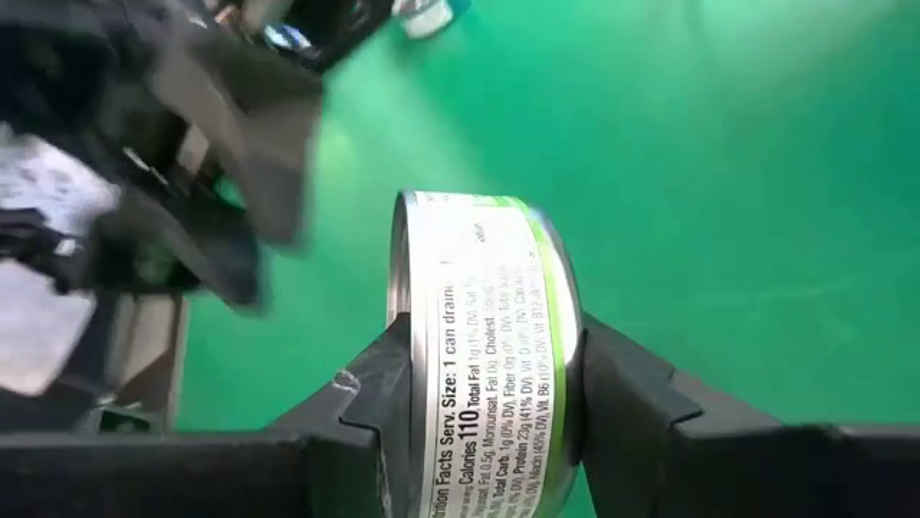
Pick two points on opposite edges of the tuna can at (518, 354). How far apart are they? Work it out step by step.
Physical size ≈ 3.2 cm
Opposite edges: (411, 354), (580, 354)
Apparent size = 580 - 411 = 169 px
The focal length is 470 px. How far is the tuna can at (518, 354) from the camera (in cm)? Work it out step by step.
Depth = focal length × physical size / apparent size = 470 × 3.2 / 169 = 8.9 cm
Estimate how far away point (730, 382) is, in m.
0.176
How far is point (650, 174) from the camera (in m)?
0.250
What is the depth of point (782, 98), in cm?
23.2
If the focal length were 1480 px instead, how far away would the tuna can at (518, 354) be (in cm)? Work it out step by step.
Depth = focal length × physical size / apparent size = 1480 × 3.2 / 169 = 28.0 cm
